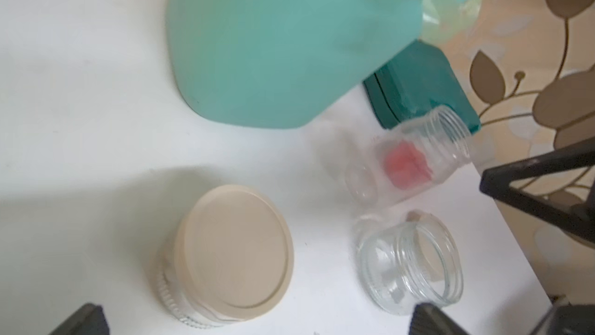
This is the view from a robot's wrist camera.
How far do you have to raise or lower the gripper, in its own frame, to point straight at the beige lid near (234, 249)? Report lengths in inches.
Down 2.2 in
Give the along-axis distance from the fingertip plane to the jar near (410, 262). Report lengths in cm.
16.0 cm
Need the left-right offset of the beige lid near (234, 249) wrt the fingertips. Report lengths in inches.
Left 0.6 in
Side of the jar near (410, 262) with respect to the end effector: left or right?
Right
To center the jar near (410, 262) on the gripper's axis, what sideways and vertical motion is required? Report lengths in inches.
Right 5.8 in and down 5.8 in
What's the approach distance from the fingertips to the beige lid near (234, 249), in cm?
8.4 cm
